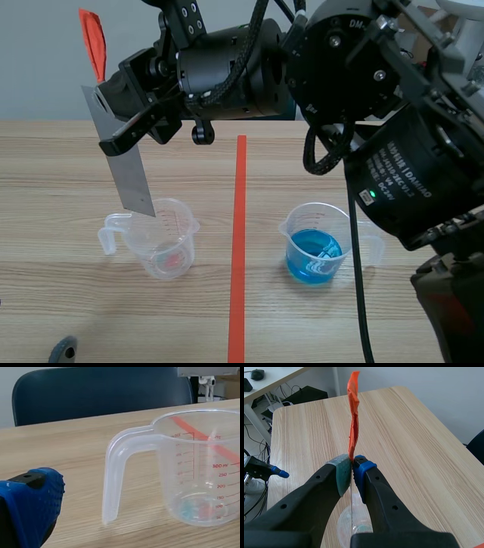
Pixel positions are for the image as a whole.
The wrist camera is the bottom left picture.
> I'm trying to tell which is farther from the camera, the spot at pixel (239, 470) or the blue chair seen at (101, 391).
The blue chair seen at (101, 391)
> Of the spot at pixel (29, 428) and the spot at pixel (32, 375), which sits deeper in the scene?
The spot at pixel (32, 375)
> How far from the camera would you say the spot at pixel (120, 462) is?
About 25.6 centimetres
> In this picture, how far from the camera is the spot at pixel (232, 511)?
About 26.2 centimetres
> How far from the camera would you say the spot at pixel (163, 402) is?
About 81.2 centimetres
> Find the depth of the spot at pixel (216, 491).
About 24.5 centimetres
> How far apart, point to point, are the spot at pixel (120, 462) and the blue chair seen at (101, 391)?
About 54.8 centimetres
